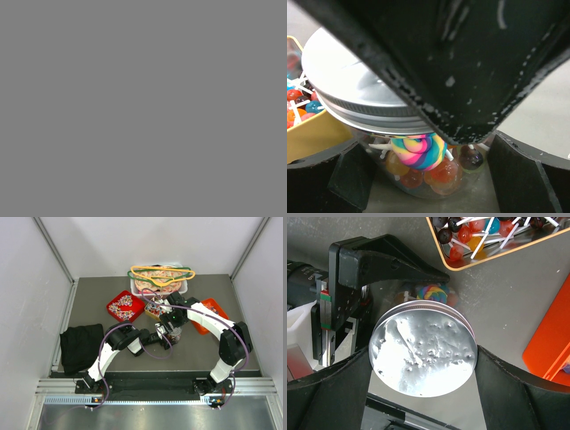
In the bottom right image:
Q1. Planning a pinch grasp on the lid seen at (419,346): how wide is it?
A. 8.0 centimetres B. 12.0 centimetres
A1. A.

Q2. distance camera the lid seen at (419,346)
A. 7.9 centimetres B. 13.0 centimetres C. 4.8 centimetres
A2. B.

